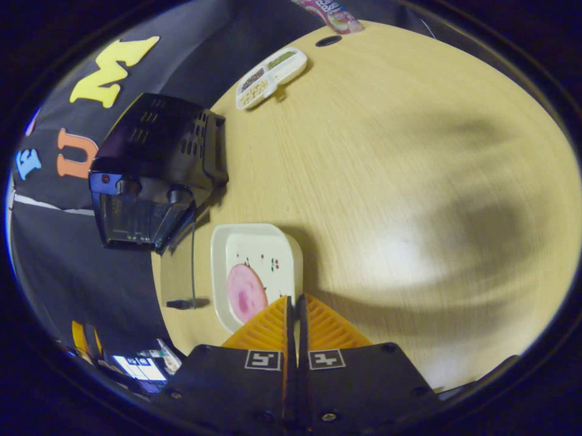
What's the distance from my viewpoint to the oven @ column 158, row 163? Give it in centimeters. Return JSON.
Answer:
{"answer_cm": 18.8}
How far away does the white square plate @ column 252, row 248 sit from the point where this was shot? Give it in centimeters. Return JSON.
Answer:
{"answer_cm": 19.9}
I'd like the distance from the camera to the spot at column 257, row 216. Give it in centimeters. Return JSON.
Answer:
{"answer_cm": 21.2}
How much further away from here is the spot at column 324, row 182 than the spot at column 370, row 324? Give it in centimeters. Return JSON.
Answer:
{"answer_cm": 4.5}
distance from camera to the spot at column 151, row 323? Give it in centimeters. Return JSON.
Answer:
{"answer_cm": 78.3}
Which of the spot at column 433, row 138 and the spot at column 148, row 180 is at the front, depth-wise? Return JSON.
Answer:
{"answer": "spot at column 433, row 138"}
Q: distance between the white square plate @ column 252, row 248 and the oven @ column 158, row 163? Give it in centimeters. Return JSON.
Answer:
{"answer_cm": 16.7}
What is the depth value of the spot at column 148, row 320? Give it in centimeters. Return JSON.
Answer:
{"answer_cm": 77.8}
